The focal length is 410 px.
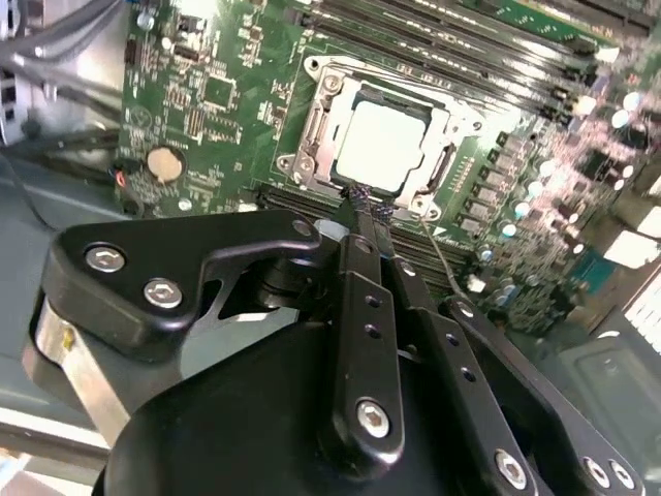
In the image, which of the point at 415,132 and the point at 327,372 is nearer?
the point at 327,372

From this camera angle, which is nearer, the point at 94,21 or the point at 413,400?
the point at 413,400

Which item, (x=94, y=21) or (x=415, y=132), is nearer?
(x=94, y=21)

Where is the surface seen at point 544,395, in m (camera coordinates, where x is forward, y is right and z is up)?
(0.094, 0.050, -0.034)

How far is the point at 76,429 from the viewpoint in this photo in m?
0.13

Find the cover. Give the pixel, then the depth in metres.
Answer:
(312, 132), 0.223 metres

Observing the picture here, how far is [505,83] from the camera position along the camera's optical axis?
0.690 ft

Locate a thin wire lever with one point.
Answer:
[439, 253]

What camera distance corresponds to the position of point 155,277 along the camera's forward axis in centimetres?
7.4

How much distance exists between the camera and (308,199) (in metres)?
0.25

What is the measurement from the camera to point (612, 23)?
7.49 inches

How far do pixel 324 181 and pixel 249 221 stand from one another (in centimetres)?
13.7

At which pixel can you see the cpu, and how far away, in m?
(383, 145), 0.222 m

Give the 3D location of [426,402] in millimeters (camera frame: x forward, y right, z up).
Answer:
(80, 19, -31)

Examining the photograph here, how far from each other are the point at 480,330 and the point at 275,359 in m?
0.06

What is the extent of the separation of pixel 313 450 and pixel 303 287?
5.5 cm

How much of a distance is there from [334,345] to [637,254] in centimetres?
22.2

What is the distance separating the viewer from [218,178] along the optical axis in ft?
0.81

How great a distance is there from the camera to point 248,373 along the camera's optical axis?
69mm

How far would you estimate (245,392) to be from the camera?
0.214ft
